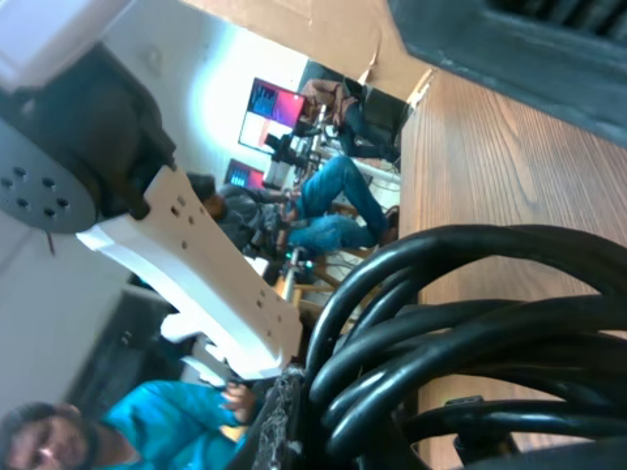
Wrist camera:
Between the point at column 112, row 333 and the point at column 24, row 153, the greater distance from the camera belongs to the point at column 112, row 333.
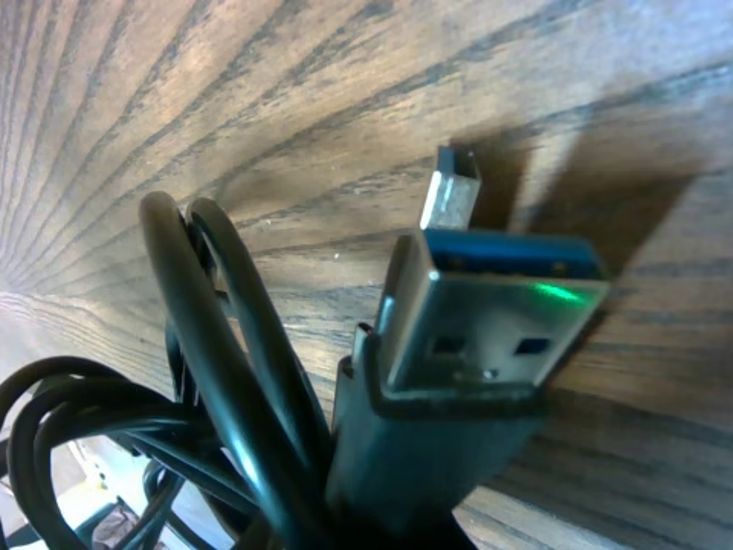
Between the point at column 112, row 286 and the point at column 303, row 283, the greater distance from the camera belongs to the point at column 112, row 286.
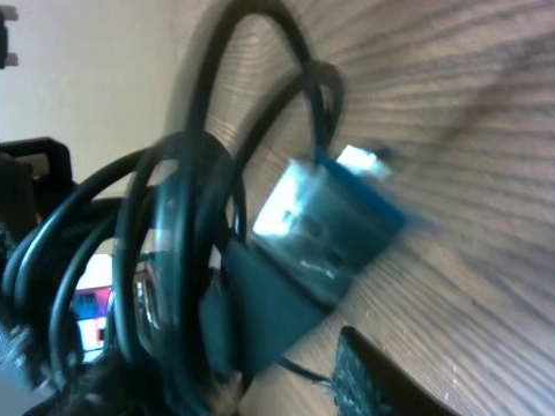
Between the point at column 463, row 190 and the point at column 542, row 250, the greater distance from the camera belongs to the point at column 463, row 190.
